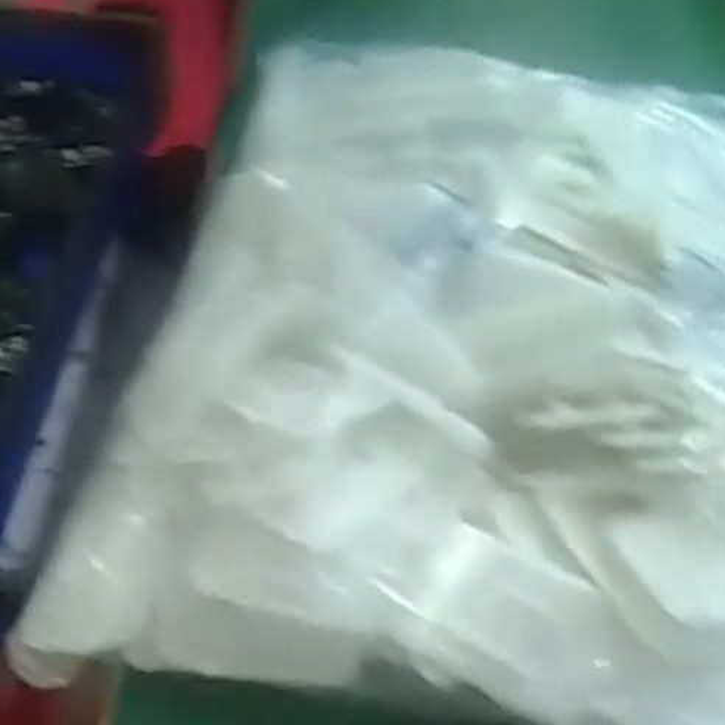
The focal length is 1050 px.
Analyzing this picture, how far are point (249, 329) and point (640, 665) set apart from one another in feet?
0.562

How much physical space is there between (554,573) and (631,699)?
0.157 ft

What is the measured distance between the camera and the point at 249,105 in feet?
1.619

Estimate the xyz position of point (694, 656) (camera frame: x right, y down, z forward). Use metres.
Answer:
(0.103, 0.092, 0.328)

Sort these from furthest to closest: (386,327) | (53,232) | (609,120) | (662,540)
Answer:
1. (53,232)
2. (609,120)
3. (386,327)
4. (662,540)

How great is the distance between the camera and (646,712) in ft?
1.077

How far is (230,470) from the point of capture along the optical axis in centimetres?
34.7

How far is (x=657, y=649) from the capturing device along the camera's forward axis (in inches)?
12.83

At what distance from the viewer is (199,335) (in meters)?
0.380

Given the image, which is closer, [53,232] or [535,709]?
[535,709]

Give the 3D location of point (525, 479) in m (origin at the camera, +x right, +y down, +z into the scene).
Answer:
(0.055, 0.040, 0.357)

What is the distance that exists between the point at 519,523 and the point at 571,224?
0.115 metres

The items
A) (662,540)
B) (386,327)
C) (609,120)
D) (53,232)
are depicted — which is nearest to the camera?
(662,540)

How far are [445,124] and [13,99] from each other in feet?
1.682

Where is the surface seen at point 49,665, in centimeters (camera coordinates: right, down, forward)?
(-10.2, 9.9, 33.5)

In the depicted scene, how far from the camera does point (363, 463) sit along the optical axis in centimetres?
34.7

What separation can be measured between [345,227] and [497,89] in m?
0.096

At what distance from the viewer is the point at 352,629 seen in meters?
0.324

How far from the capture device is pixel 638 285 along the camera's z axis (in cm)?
36.1

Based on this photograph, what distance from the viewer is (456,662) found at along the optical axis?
12.84 inches

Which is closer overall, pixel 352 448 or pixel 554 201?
pixel 352 448

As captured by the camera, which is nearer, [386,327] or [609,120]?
[386,327]

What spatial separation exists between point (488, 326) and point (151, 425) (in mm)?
123
